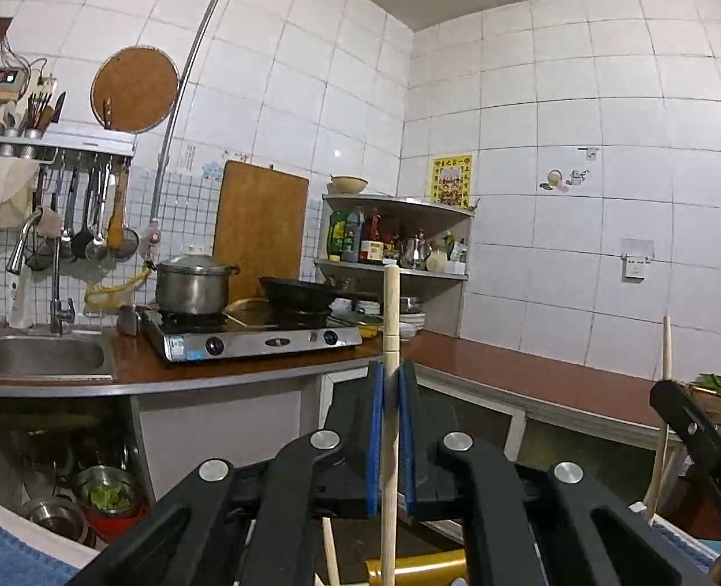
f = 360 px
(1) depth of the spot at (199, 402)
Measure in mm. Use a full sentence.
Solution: Looking through the camera, the spot at (199, 402) is about 887 mm away.
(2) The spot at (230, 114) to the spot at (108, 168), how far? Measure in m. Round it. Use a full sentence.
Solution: Measured in 3D, the distance from the spot at (230, 114) to the spot at (108, 168) is 0.58 m.
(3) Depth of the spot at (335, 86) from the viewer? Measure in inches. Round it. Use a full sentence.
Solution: The camera is separated from the spot at (335, 86) by 65 in.
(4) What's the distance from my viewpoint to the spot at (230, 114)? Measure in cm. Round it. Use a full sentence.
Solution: From where the picture was taken, the spot at (230, 114) is about 131 cm away.
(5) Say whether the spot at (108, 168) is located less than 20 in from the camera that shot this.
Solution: no
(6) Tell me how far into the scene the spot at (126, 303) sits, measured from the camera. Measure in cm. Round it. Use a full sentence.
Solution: The range from the camera to the spot at (126, 303) is 112 cm.
